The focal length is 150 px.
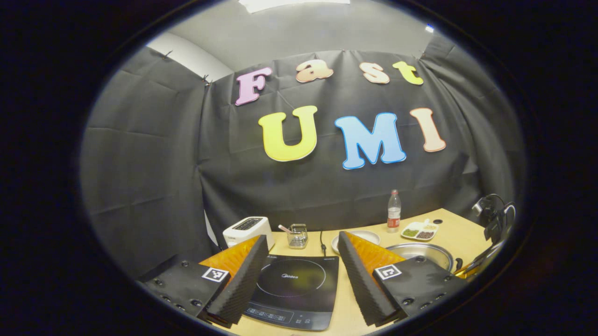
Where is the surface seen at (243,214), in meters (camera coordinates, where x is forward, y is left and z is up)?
(0.891, 0.365, -0.317)

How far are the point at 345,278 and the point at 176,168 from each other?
1.11 m

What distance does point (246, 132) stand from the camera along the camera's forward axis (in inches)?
34.47

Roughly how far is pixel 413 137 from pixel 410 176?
0.27 metres

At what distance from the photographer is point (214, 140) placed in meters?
0.93

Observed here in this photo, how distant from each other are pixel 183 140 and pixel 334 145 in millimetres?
1021

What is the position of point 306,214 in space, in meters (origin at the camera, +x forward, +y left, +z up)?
(0.818, -0.041, -0.280)

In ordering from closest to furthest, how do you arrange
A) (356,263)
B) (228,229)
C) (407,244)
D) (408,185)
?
(356,263), (407,244), (228,229), (408,185)

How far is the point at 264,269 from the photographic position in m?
0.40

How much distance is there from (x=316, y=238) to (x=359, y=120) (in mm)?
767

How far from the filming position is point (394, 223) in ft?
1.84

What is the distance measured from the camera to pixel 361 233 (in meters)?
0.62

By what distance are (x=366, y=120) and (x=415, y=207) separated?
661mm

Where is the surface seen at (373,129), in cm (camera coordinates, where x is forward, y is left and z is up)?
(73.9, -41.8, 26.8)

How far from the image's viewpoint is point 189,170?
32.72 inches

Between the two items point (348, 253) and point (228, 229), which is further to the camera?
point (228, 229)

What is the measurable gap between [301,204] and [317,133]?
0.46 meters

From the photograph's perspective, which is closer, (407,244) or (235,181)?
(407,244)

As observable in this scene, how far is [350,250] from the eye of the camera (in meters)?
0.10

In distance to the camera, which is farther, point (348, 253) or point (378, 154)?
point (378, 154)

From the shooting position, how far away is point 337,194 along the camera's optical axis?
0.78m

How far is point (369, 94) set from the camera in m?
0.72

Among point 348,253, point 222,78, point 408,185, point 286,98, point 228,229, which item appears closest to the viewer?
point 348,253
